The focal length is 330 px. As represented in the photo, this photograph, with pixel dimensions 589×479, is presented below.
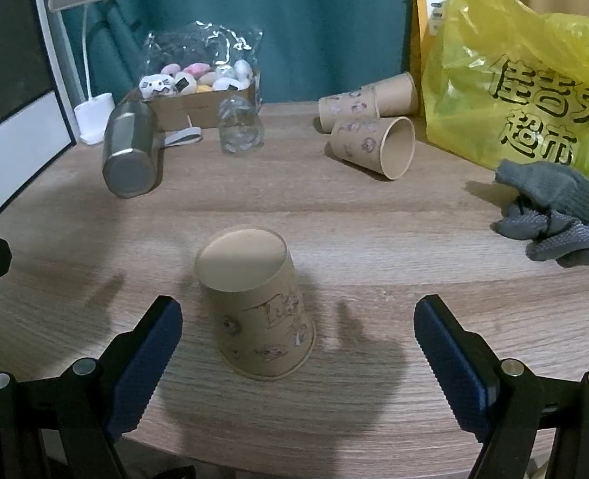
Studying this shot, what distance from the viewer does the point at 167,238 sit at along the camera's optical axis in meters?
0.333

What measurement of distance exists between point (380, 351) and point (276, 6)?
1.932 ft

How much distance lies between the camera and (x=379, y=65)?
0.532 m

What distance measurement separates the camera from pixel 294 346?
20.4 centimetres

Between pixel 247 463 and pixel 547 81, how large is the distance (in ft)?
1.582

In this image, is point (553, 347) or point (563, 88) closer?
point (553, 347)

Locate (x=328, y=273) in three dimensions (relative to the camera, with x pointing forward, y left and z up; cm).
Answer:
(27.8, -2.9, -2.8)

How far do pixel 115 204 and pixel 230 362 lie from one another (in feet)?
0.952

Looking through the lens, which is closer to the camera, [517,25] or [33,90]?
[517,25]

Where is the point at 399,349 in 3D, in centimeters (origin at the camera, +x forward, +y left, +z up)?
(21.7, -7.2, -7.8)

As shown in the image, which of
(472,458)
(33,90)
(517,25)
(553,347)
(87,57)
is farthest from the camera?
(87,57)

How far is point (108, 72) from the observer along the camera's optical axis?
0.560 metres

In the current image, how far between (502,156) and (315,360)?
1.067ft

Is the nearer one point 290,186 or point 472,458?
point 472,458

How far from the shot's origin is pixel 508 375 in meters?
0.067

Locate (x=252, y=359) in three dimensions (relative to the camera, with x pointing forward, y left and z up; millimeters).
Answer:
(197, 26, -75)

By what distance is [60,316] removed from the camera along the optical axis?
0.842ft

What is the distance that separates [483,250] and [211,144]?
0.408 meters

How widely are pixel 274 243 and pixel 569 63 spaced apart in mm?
360

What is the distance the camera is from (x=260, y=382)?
21.0 cm

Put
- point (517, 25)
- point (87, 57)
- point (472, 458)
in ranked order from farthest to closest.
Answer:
1. point (87, 57)
2. point (517, 25)
3. point (472, 458)

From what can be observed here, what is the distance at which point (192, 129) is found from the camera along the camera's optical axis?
20.08 inches

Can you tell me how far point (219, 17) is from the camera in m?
0.511
